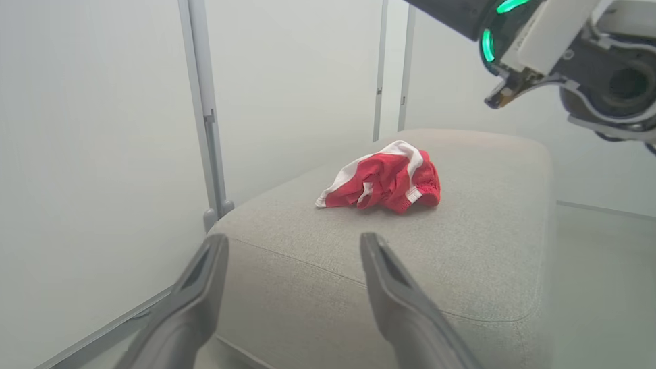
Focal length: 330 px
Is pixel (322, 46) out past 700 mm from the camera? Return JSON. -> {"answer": true}
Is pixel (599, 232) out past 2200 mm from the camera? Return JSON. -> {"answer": false}
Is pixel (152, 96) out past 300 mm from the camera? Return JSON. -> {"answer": true}
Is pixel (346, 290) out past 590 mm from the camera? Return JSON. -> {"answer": false}
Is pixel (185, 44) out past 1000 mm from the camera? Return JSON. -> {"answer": false}
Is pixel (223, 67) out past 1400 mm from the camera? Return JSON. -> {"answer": false}
